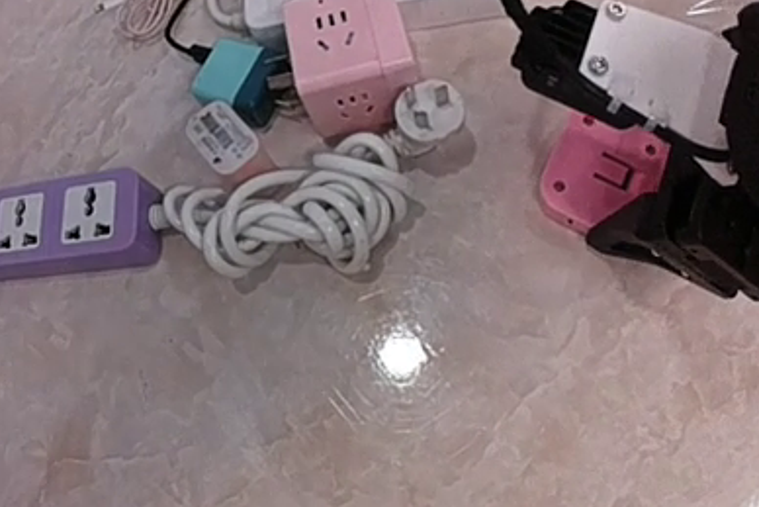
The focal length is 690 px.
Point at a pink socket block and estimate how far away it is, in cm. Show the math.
Position in the image: (355, 63)
Edge pixels: (294, 74), (410, 46)
Size in pixels = √((410 − 294)² + (74 − 46)²) = 119 px
Actual size ≈ 5.8 cm
Depth = focal length × actual size / size in pixels = 690 × 5.8 / 119 = 33.6 cm
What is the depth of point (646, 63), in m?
0.220
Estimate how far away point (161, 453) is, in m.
0.352
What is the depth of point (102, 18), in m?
0.454
